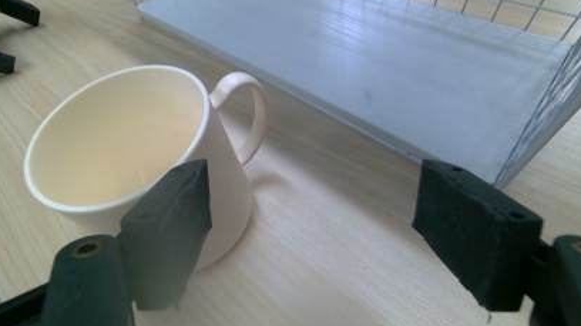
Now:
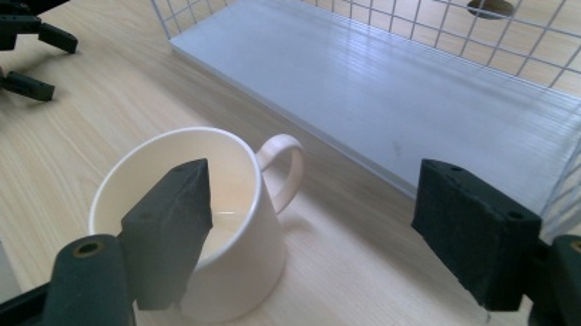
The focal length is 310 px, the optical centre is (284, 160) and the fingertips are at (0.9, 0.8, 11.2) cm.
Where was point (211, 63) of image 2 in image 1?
[179, 26]
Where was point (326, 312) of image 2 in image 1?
[295, 259]
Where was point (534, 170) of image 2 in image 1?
[509, 109]
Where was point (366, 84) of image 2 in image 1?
[357, 45]
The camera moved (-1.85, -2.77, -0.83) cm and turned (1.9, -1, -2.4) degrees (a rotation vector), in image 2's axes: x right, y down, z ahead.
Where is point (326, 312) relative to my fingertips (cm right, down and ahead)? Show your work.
Same point in image 1: (295, 259)
Lens distortion: small
With the camera's turn undone = (295, 259) rotated by (-1.9, 1, 2.4) degrees = (296, 271)
Parallax in y = 271 - 312 = -41 px
Pixels from centre = 271 - 160 = 111 px
Depth = (focal length * move down - pixels from centre * move ahead) / parallax = (310 * (-2.77) - 111 * (-0.83)) / (-41) = (-858.7 - (-92.13)) / (-41) = -766.57 / (-41) = 18.7 cm
Right of the camera = (x - centre x) * depth / focal length = (326 - 284) * 18.7 / 310 = 2.5 cm
Down from the camera = (y - centre y) * depth / focal length = (312 - 160) * 18.7 / 310 = 9.2 cm
From the fingertips = (right, down, depth) - fingertips = (2.5, 9.2, 18.7) - (0.9, 0.8, 11.2) = (1.6, 8.4, 7.5) cm
Between the fingers? no
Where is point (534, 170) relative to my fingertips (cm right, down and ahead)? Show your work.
Same point in image 1: (509, 109)
Lens distortion: small
With the camera's turn undone = (509, 109) rotated by (-1.9, 1, 2.4) degrees = (518, 129)
Parallax in y = 129 - 170 = -41 px
Pixels from centre = 129 - 160 = -31 px
Depth = (focal length * move down - pixels from centre * move ahead) / parallax = (310 * (-2.77) - (-31) * (-0.83)) / (-41) = (-858.7 - 25.73) / (-41) = -884.43 / (-41) = 21.6 cm
Right of the camera: about 17.6 cm
Down from the camera: about 0.7 cm
From the fingertips = (right, down, depth) - fingertips = (17.6, 0.7, 21.6) - (0.9, 0.8, 11.2) = (16.7, -0.1, 10.4) cm
Between the fingers? no
